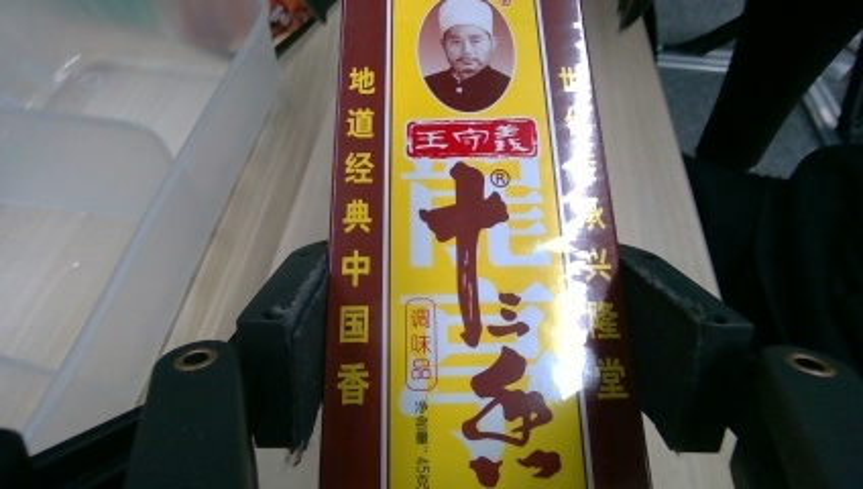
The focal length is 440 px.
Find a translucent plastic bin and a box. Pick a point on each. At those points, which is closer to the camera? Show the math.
Translucent plastic bin: pixel (139, 80), depth ≈ 25.4 cm
Box: pixel (481, 388), depth ≈ 7.5 cm
Compare the depths: 7.5 < 25.4
Closer: box
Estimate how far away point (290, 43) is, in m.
0.275
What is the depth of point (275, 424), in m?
0.067
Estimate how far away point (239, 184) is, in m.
0.218
